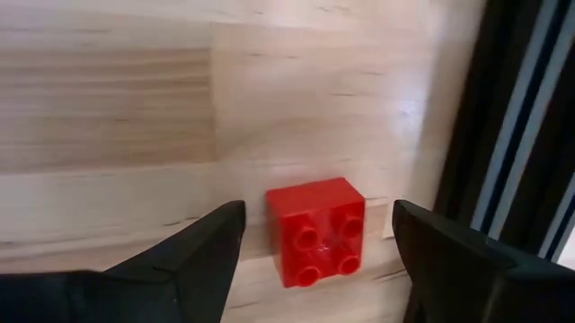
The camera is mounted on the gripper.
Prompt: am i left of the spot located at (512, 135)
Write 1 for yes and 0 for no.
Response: 1

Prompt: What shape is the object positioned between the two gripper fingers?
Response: It is a small, boxy block with round studs on one face.

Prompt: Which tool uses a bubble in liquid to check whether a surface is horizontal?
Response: A spirit level

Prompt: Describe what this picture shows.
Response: A red four-stud toy brick sits on a light wooden surface between two black gripper fingers, with dark and grey strips along the right side.

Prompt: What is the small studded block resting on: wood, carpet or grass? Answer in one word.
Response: Wood

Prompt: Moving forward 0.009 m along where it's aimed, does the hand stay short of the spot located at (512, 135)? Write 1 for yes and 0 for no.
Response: 1

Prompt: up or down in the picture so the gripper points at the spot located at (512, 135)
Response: Up

